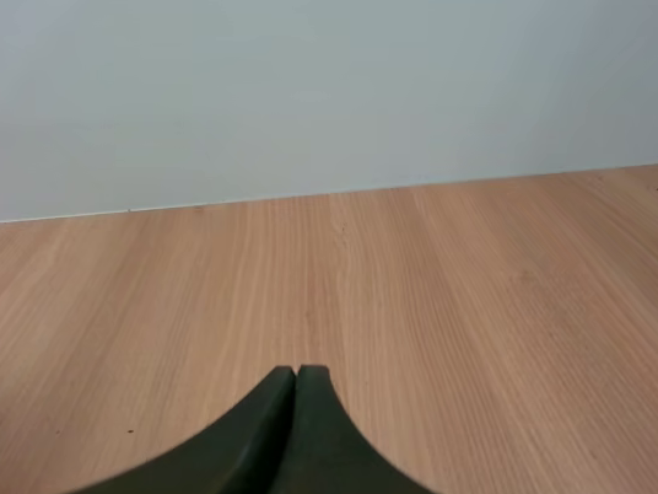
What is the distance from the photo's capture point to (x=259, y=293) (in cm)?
36.1

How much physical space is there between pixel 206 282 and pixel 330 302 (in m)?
0.104

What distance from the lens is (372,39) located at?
16.24 inches

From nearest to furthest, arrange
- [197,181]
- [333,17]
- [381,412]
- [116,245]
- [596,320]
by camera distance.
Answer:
[381,412], [596,320], [333,17], [116,245], [197,181]

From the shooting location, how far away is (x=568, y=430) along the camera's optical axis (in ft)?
0.791

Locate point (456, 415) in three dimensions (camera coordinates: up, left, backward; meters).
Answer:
(-0.093, -0.070, -0.256)

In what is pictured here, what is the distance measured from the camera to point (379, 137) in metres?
0.461

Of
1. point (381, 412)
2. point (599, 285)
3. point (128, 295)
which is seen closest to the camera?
point (381, 412)

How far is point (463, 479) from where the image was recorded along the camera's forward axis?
0.225m

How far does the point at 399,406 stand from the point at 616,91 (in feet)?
1.276

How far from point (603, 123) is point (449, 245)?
0.743ft

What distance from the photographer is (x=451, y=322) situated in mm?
316

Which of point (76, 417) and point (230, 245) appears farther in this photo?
point (230, 245)

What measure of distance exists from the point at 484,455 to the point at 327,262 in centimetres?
19.7

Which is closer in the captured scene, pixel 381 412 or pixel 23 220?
pixel 381 412

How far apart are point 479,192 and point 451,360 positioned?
23.0 centimetres

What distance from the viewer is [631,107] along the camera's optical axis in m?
0.460

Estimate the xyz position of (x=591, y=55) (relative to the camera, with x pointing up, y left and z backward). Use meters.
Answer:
(0.178, -0.243, -0.430)

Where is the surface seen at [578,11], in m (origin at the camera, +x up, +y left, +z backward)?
(0.208, -0.220, -0.409)

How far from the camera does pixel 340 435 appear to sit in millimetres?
81

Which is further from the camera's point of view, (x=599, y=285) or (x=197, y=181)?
(x=197, y=181)

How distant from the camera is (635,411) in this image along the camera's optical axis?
9.71 inches

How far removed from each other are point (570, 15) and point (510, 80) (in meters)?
0.071
